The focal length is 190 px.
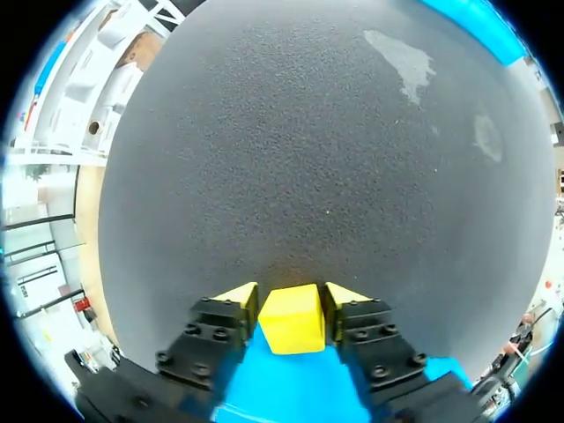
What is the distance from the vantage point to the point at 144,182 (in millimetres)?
114

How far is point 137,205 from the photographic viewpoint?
11.7 centimetres

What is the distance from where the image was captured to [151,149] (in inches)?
4.34

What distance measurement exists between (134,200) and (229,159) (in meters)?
0.101

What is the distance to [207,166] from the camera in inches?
4.16

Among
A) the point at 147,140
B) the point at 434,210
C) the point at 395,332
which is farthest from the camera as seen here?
the point at 147,140

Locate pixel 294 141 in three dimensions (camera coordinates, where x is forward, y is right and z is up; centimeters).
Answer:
(9.8, 0.2, 4.1)

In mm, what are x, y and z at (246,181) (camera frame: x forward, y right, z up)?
(103, -25, 19)

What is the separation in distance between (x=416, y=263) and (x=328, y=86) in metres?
0.123

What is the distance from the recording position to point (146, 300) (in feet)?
0.419

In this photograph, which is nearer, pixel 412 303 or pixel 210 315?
pixel 210 315

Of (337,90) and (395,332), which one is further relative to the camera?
(337,90)

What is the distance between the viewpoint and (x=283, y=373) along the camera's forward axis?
0.071 metres

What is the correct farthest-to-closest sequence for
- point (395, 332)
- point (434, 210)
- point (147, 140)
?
point (147, 140)
point (434, 210)
point (395, 332)

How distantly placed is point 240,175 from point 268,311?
76 mm

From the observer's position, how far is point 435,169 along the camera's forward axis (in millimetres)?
88

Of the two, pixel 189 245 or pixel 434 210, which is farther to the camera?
pixel 189 245

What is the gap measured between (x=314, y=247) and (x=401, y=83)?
0.124 metres

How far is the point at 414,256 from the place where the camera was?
0.094m

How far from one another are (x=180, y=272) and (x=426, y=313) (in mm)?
187

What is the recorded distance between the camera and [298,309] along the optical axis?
0.082m

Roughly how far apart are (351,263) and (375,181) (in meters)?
0.049

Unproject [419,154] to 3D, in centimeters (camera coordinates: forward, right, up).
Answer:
(8.8, 7.9, 3.7)
